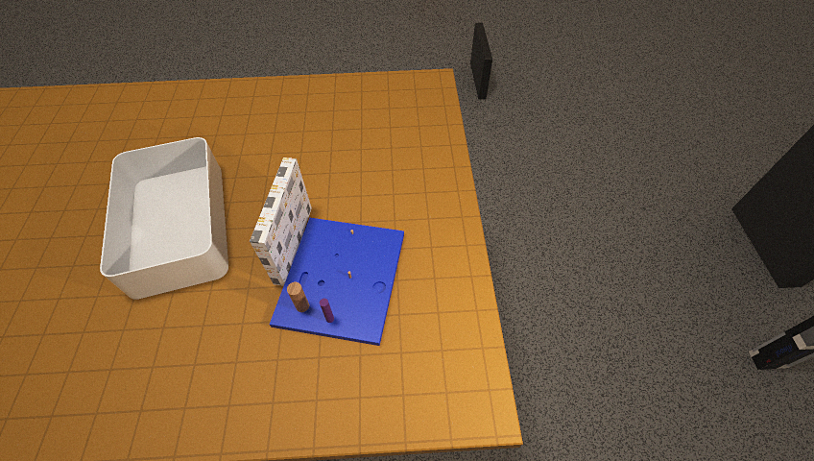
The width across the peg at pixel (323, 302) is 1.3 centimeters.
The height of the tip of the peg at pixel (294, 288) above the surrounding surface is 5.9 centimeters.
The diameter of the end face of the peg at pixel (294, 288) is 2.1 centimeters.
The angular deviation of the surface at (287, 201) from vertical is 0°.
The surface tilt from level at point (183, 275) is 90°.
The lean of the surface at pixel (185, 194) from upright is 90°.
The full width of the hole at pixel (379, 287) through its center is 2.1 centimeters.
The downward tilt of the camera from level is 55°.
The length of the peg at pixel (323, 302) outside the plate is 5.7 centimeters.
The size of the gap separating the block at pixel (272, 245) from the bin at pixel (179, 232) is 8.3 centimeters.
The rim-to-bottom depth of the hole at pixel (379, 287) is 0.5 centimeters.
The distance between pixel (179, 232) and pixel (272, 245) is 24.4 centimeters.
